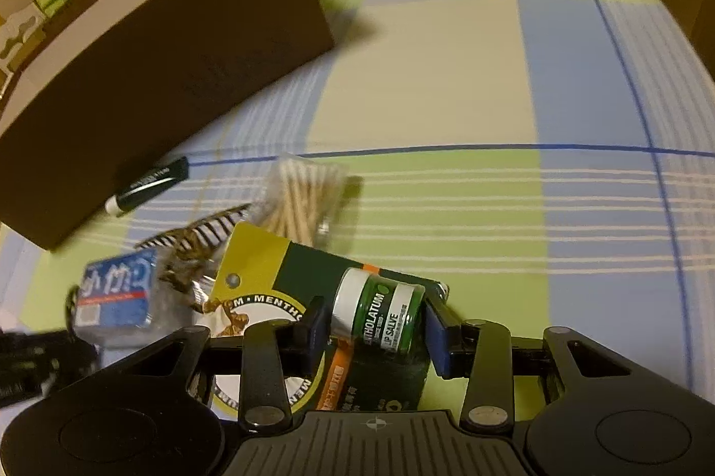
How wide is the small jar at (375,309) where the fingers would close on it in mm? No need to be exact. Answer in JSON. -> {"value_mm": 30}
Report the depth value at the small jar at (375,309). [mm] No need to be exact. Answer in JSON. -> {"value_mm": 130}
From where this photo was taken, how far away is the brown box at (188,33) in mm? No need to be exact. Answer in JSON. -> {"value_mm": 219}
